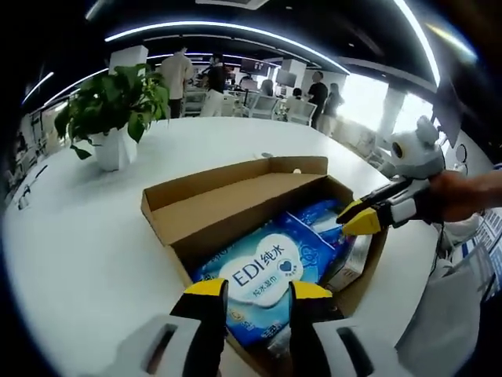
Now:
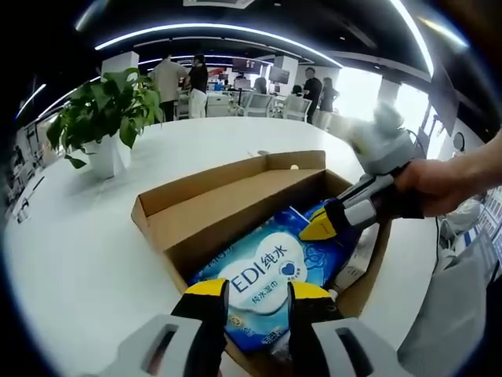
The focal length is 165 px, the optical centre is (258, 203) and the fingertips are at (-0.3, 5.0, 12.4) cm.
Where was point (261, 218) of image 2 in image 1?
[263, 218]
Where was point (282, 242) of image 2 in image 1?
[280, 242]
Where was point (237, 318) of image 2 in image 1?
[237, 312]
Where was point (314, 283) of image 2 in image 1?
[311, 281]
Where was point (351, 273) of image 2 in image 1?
[347, 275]
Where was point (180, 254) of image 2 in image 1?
[185, 248]
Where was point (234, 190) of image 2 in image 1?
[238, 190]
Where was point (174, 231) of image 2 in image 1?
[179, 226]
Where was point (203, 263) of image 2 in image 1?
[207, 258]
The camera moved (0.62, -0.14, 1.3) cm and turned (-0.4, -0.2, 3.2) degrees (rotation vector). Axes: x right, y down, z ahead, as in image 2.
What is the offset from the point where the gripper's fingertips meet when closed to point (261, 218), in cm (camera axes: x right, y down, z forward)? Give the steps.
Same point in image 1: (263, 218)
Lens distortion: small
With the camera's turn undone = (263, 218) rotated by (0.4, 0.2, -3.2) degrees = (264, 217)
Parallax in x = 264 − 261 = 3 px, too small to triangulate
Estimated depth ≈ 20.8 cm
Right of the camera = (x − centre x) × depth ÷ focal length = (261 − 258) × 20.8 ÷ 165 = 0.4 cm
Down from the camera = (y − centre y) × depth ÷ focal length = (218 − 203) × 20.8 ÷ 165 = 1.9 cm
From the fingertips = (right, down, depth) − fingertips = (0.4, 1.9, 20.8) − (-0.3, 5.0, 12.4) = (0.7, -3.1, 8.4) cm
Between the fingers? no
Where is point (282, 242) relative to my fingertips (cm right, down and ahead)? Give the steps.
Same point in image 1: (280, 242)
Lens distortion: small
With the camera's turn undone = (280, 242) rotated by (0.4, 0.2, -3.2) degrees = (283, 240)
Parallax in y = 240 − 242 = -2 px, too small to triangulate
Estimated depth ≈ 19.4 cm
Right of the camera = (x − centre x) × depth ÷ focal length = (282 − 258) × 19.4 ÷ 165 = 2.8 cm
Down from the camera = (y − centre y) × depth ÷ focal length = (242 − 203) × 19.4 ÷ 165 = 4.6 cm
From the fingertips = (right, down, depth) − fingertips = (2.8, 4.6, 19.4) − (-0.3, 5.0, 12.4) = (3.1, -0.4, 7.0) cm
Between the fingers? no
